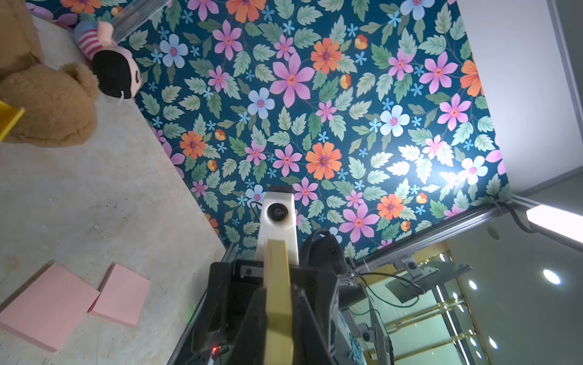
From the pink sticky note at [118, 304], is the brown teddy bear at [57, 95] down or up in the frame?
Up
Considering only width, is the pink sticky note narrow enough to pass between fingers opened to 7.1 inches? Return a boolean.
True
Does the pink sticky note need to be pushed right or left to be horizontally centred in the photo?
Right
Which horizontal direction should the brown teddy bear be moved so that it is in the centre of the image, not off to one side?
Right
